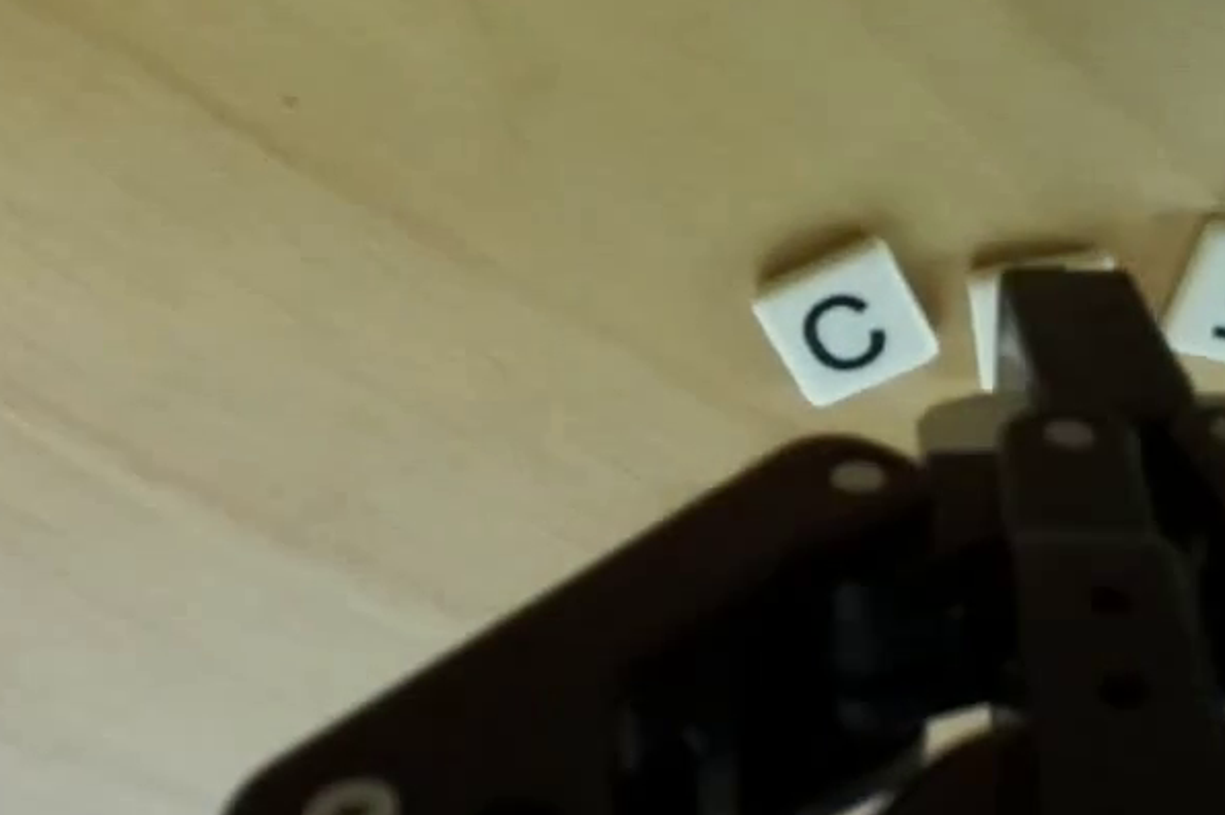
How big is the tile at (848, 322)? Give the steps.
True size ≈ 1.9 cm
Endpoints: (781, 356), (910, 292)
Size in the image = √((910 − 781)² + (356 − 292)²) = 144 px
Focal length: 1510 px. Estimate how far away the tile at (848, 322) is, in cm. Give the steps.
Depth = focal length × true size ÷ size in the image = 1510 × 1.9 ÷ 144 = 19.9 cm
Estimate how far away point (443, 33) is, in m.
0.178
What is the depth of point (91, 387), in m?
0.199
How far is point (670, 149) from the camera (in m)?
0.186
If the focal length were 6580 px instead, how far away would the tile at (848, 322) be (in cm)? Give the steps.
Depth = focal length × true size ÷ size in the image = 6580 × 1.9 ÷ 144 = 86.8 cm
